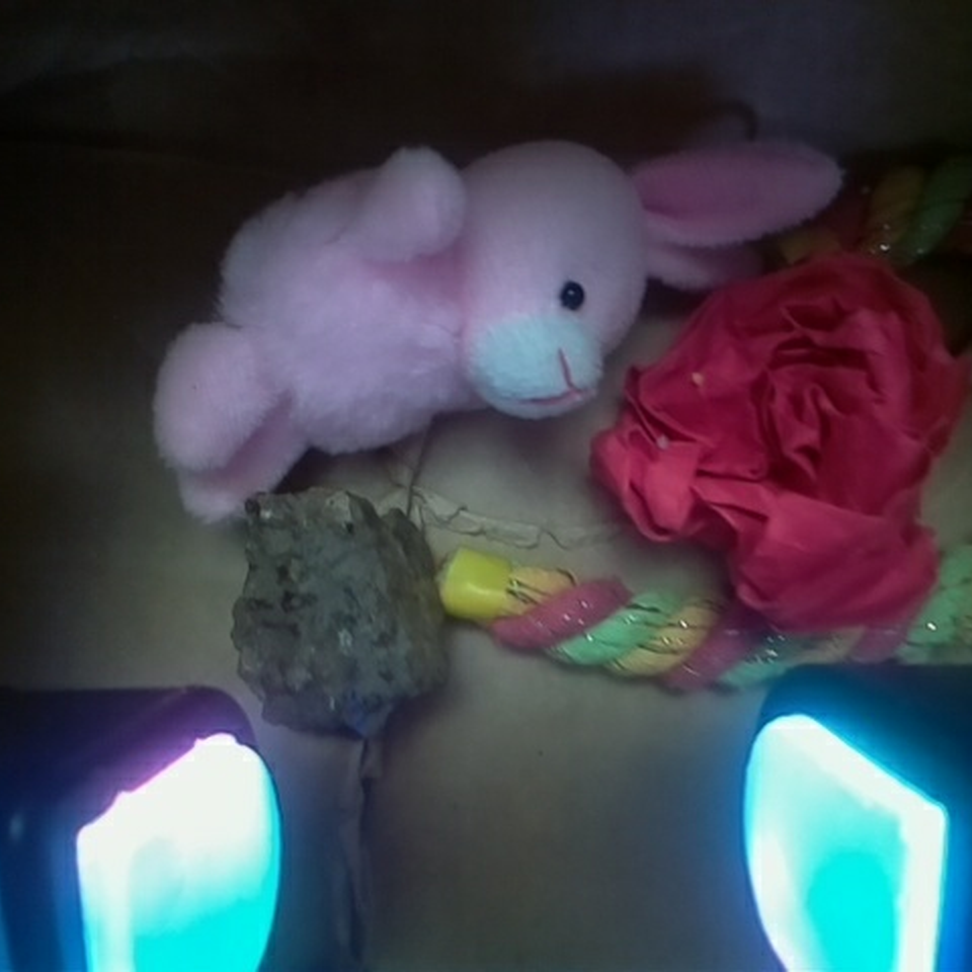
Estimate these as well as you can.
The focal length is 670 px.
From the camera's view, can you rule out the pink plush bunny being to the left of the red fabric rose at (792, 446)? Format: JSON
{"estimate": "no"}
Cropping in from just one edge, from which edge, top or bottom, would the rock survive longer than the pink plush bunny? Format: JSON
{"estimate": "top"}
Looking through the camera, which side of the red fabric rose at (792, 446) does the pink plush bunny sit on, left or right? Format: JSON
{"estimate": "left"}
